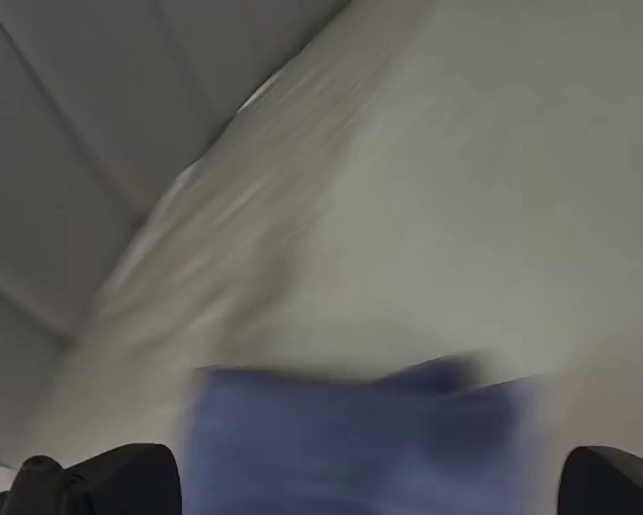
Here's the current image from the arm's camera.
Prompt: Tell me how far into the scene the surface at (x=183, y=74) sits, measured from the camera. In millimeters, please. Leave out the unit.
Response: 473

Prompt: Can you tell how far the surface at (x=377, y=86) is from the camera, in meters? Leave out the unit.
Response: 0.487

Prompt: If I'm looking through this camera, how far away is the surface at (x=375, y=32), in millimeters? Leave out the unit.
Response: 617

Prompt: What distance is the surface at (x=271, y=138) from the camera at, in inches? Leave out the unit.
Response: 18.6

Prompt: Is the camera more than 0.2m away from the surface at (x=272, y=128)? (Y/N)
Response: Y.

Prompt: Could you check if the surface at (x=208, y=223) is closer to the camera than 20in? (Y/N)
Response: Y.

